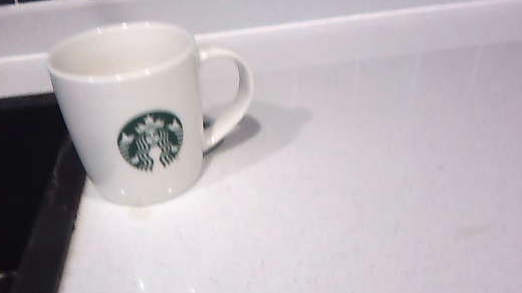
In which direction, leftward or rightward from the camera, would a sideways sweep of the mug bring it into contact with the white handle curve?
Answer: Rightward
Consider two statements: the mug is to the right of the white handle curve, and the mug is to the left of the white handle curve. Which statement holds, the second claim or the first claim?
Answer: The second claim
